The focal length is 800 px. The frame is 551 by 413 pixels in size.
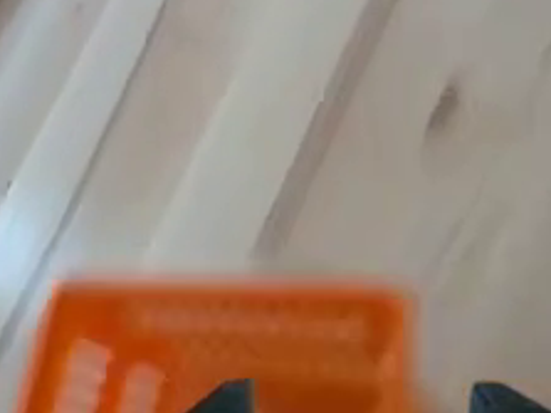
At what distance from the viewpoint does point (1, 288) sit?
328 millimetres

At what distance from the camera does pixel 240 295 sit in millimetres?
209

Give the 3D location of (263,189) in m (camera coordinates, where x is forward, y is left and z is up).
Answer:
(0.290, 0.004, 0.006)

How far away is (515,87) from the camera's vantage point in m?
0.263

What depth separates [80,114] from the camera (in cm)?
35.1

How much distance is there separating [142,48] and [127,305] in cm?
15.4

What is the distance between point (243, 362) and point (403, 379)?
77 millimetres

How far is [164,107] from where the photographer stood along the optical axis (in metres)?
0.330

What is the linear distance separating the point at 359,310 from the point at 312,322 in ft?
0.059

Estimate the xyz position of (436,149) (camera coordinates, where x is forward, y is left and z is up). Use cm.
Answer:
(26.6, -5.3, 1.8)

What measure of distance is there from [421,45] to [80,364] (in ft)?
0.521

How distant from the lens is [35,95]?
0.370 metres

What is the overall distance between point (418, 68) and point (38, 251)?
0.167 metres

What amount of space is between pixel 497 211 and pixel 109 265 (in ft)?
0.480

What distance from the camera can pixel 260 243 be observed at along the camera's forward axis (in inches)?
11.04

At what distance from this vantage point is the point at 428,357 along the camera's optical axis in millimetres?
236

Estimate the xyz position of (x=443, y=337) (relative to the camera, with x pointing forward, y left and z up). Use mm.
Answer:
(236, -50, -39)

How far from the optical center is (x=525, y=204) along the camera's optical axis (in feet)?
0.800
